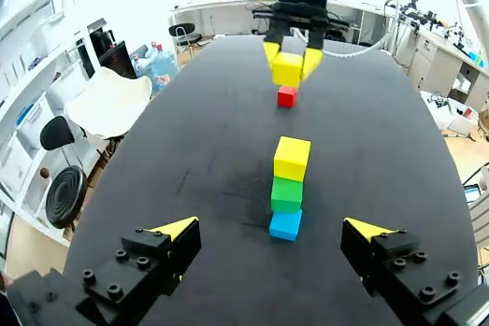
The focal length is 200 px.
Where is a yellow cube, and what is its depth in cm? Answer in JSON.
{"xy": [293, 151], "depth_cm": 18.7}
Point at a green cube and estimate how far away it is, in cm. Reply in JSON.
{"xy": [286, 191], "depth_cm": 19.1}
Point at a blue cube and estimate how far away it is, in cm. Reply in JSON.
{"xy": [284, 224], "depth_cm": 19.6}
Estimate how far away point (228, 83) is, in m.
0.432
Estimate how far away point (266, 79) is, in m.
0.439
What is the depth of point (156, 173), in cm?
27.5
